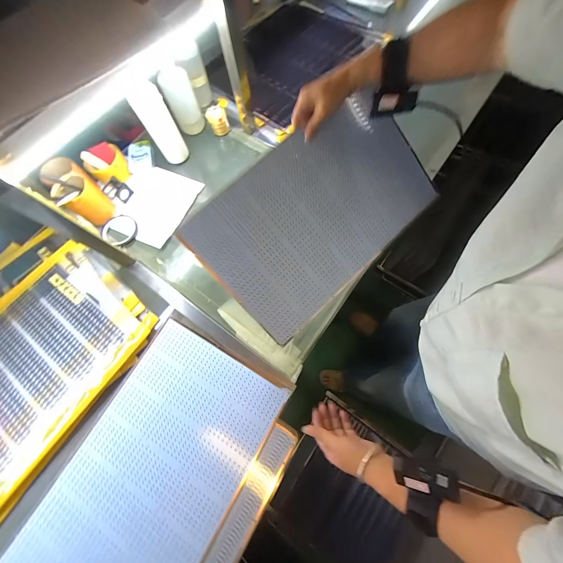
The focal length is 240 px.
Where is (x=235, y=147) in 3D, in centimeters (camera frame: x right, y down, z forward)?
(-13.4, -39.0, 69.2)

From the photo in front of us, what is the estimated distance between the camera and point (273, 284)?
0.481 metres

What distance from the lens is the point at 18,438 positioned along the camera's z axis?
1.524 ft

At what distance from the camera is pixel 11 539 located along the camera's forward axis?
16.88 inches

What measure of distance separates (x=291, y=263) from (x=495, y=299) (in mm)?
321

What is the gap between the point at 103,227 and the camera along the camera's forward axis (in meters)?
0.608

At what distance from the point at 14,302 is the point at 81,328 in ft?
0.603

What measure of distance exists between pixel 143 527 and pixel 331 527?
602 millimetres

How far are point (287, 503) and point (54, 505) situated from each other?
0.626 meters

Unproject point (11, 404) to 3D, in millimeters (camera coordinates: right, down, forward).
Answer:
(-545, 249, 481)

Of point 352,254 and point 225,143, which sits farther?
point 225,143

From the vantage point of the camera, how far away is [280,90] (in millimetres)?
754

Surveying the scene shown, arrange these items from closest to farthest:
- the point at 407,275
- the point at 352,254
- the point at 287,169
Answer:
the point at 287,169, the point at 352,254, the point at 407,275

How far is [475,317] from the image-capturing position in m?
0.234

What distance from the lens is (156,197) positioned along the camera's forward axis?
2.196ft

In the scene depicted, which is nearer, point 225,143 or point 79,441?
point 79,441

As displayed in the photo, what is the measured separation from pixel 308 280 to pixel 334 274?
0.193 feet

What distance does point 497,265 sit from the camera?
0.233 m

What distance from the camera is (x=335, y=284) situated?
0.513 m

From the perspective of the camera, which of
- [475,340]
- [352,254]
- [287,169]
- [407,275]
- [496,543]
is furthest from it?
[407,275]

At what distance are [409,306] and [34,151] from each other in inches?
44.15

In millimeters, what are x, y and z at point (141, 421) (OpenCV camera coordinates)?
(-280, 280, 477)

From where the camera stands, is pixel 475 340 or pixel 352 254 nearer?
pixel 475 340
